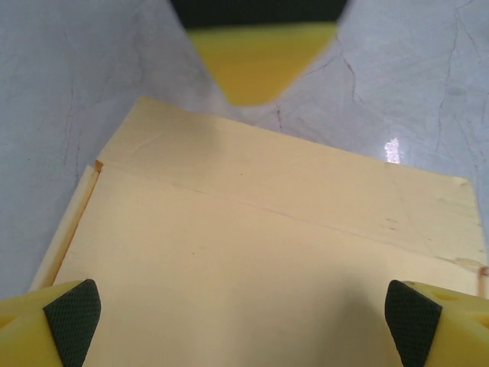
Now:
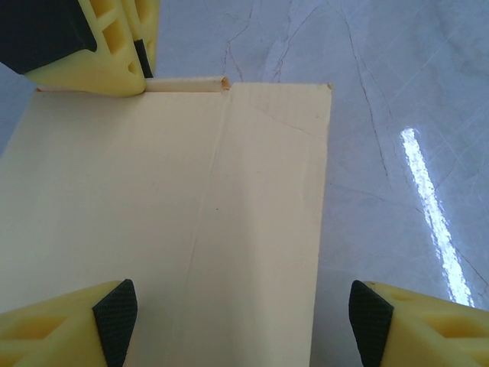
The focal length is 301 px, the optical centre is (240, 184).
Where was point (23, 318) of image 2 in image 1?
on the gripper
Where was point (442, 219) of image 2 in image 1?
out of view
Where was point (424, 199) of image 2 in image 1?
out of view
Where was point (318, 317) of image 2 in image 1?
out of view
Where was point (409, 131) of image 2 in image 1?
out of view
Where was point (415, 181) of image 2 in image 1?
out of view
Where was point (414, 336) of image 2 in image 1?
on the gripper
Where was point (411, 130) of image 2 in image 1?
out of view
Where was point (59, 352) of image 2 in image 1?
on the gripper
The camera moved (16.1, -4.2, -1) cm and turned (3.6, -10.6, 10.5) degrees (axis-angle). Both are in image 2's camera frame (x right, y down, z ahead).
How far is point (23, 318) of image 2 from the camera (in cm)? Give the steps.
In image 1: it moves with the camera, so can't triangulate
Depth ≈ 6.7 cm
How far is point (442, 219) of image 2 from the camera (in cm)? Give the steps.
In image 1: out of view, so can't triangulate
Depth ≈ 12.4 cm
